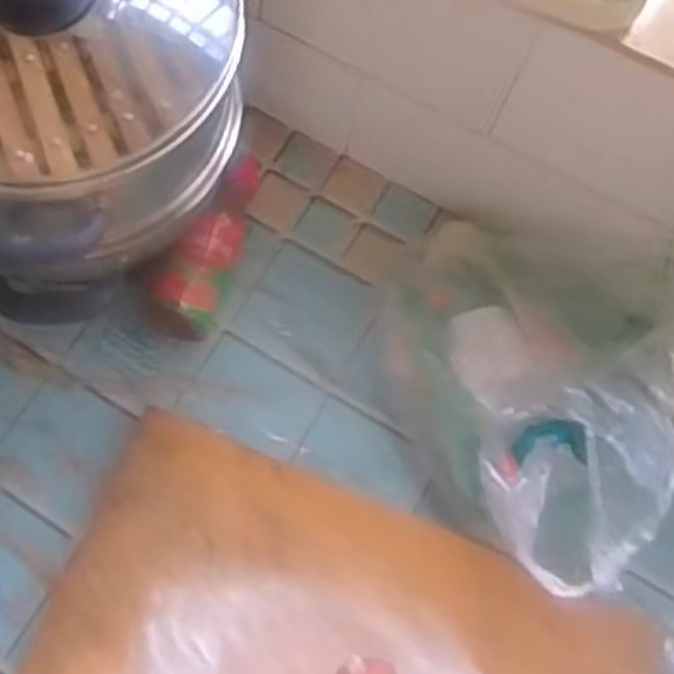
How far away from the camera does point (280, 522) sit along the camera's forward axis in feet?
2.334

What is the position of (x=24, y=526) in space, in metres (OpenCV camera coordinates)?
(-0.239, 0.144, 0.711)

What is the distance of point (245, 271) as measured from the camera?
794 millimetres

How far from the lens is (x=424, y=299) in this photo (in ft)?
2.435

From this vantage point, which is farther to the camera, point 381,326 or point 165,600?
point 381,326

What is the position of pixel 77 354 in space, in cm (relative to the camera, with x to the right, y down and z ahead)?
(-21.4, 1.5, 75.7)

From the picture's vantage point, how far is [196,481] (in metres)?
0.710

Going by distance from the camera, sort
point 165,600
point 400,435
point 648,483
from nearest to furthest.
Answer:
1. point 648,483
2. point 165,600
3. point 400,435

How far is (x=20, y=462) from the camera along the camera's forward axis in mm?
726

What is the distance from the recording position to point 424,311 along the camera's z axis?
2.421 feet

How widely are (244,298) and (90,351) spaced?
135mm

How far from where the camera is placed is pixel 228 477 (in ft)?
2.350

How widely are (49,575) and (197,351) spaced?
20.4 cm

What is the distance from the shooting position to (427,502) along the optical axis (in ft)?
2.435

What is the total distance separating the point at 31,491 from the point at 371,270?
331mm

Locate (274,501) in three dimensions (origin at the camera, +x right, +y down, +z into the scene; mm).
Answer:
(-49, 121, 717)

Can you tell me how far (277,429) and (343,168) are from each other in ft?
0.796

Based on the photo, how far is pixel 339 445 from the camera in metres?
0.756

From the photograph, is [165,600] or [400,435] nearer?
[165,600]

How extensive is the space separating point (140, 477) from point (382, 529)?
184 mm

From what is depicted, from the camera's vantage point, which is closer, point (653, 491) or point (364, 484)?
point (653, 491)

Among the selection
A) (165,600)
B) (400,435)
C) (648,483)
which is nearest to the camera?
(648,483)

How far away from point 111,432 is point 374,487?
0.211 meters
